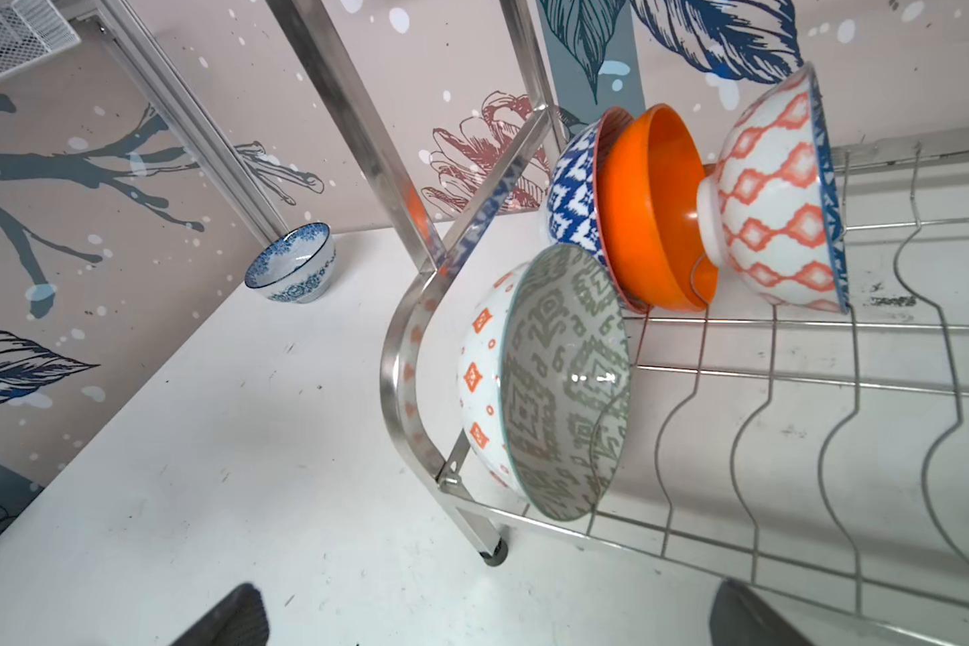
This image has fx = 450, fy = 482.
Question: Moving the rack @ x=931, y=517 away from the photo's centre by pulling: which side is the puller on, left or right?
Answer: right

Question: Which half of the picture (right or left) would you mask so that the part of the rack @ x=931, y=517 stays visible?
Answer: left

